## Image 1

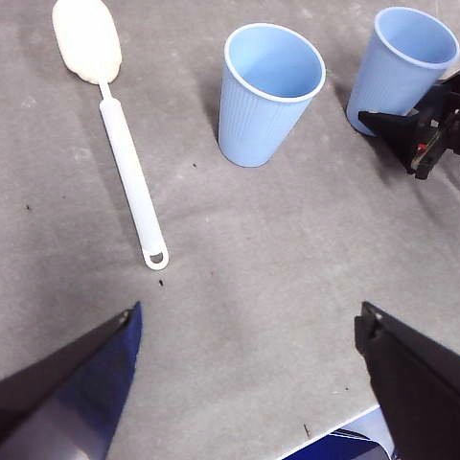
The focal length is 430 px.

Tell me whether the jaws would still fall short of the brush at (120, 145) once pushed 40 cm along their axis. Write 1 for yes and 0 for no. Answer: 0
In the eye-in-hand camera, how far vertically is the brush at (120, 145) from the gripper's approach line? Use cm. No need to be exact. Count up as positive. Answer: +1
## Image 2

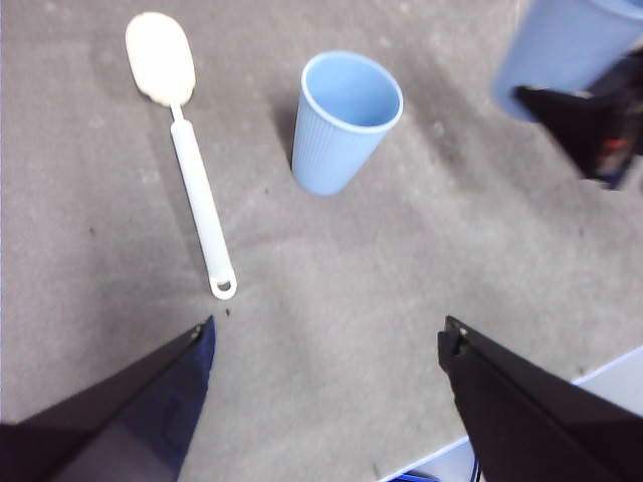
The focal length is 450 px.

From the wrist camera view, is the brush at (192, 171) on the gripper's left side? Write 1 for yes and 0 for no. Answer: 1
